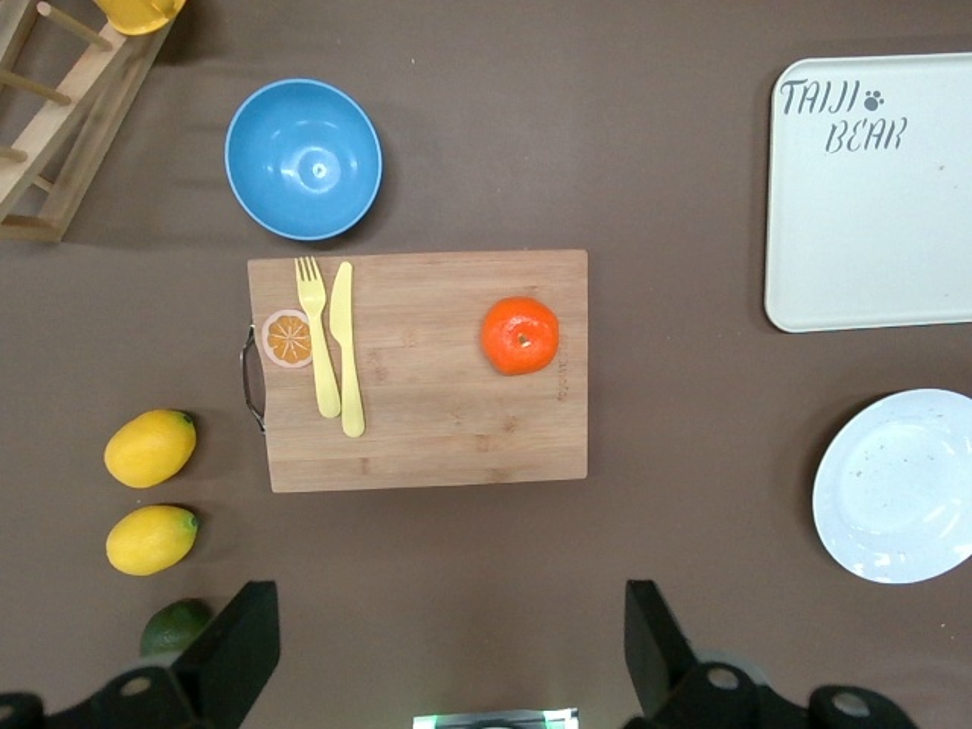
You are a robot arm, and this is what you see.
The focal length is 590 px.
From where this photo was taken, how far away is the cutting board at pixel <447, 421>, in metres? Roughly 0.606 metres
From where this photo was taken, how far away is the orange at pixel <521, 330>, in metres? Roughly 0.537 metres
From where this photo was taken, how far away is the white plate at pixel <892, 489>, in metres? Roughly 0.661 metres
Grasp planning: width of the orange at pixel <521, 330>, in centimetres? Roughly 7.2 centimetres
